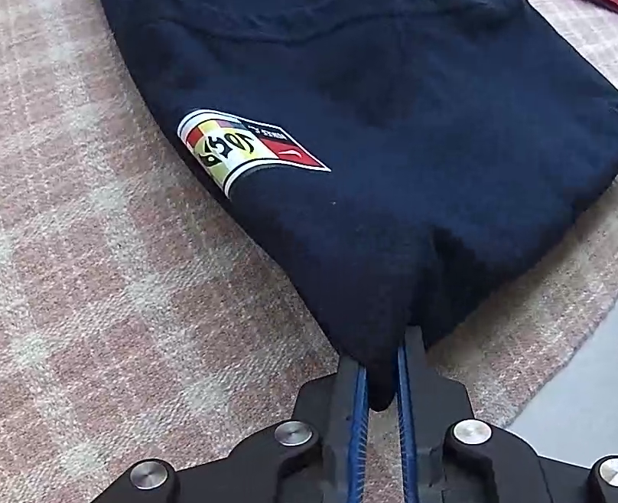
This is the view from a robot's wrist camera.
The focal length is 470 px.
- the point at 307,101 camera distance: 188mm
- distance between the point at 307,101 and the point at 243,101: 28mm
- the point at 503,46 depth: 246mm
- viewer distance to the point at 121,171: 167mm
- range to the point at 580,462: 182mm
